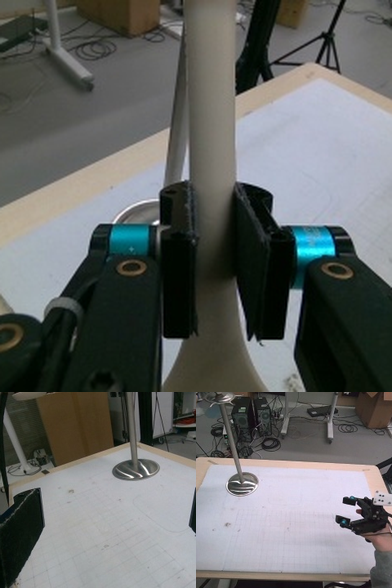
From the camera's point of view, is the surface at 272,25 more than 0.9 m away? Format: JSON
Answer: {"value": true}
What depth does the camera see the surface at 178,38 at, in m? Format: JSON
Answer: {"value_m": 2.38}
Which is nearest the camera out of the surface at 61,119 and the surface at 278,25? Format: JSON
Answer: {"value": "surface at 61,119"}
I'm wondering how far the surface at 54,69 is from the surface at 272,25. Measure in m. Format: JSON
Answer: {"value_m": 1.17}
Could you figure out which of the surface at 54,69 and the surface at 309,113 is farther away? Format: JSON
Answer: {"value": "surface at 54,69"}
